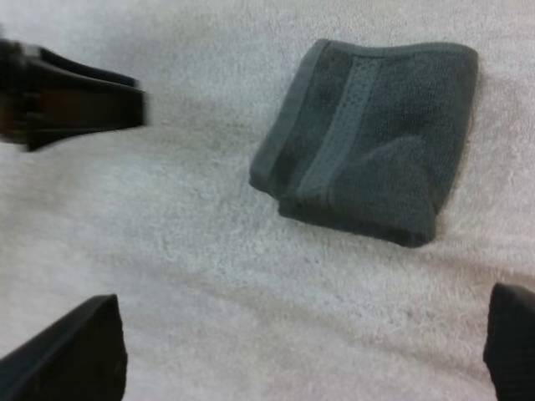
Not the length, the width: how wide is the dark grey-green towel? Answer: 15.5 centimetres.
